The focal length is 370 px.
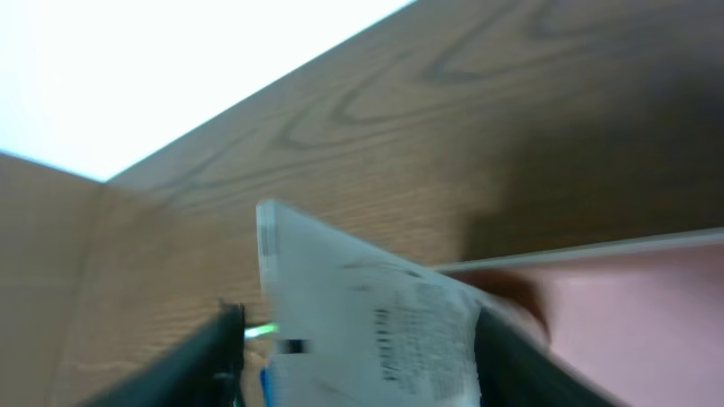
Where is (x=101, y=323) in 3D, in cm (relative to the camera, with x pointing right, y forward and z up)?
(-40.7, 57.5, -19.3)

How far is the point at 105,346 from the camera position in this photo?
54.5 cm

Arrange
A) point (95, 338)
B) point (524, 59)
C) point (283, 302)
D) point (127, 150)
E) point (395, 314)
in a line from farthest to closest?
point (127, 150), point (95, 338), point (524, 59), point (395, 314), point (283, 302)

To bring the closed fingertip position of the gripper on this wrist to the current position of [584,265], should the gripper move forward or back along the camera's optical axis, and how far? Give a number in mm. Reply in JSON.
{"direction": "forward", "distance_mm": 87}

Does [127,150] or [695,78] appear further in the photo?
[127,150]

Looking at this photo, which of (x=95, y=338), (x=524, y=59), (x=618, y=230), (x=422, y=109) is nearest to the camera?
(x=618, y=230)

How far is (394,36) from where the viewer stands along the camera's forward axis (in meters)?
0.387

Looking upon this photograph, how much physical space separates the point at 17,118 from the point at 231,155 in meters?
0.350

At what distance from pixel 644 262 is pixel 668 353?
51 millimetres

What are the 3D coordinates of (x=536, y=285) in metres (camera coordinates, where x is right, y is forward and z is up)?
(0.118, 0.241, -0.055)

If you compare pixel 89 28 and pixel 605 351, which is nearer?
pixel 605 351

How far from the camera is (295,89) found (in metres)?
0.459

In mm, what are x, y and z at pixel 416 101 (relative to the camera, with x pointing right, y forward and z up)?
(55, 345, 95)

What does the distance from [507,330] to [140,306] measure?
575mm

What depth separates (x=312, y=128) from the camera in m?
0.419

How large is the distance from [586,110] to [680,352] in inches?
6.24

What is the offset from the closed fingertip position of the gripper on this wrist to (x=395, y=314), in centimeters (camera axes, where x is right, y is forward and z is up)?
(1.1, 1.5, 0.1)

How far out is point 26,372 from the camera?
0.592 m

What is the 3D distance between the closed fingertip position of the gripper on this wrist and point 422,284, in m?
0.037

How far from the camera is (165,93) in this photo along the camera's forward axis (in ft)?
1.671

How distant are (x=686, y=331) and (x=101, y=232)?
814mm

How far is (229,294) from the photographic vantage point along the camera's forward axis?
41.8 centimetres

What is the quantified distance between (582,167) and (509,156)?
0.050 m

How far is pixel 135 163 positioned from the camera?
26.82 inches

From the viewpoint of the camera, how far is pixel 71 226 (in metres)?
0.686

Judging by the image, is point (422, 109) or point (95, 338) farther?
point (95, 338)

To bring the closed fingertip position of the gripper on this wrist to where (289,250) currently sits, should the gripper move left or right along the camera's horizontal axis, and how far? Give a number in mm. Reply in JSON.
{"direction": "left", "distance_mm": 17}
